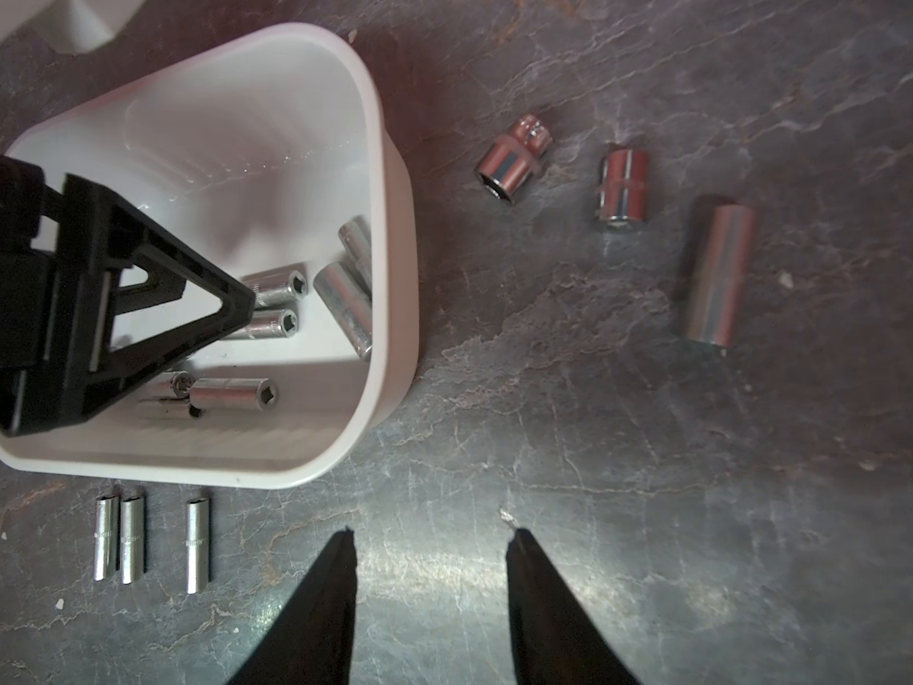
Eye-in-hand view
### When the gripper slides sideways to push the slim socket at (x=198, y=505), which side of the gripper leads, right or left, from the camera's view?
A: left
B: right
A

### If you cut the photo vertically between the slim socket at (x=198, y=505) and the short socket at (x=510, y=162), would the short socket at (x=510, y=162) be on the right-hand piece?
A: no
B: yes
B

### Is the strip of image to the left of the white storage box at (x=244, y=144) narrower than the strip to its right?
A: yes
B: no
A

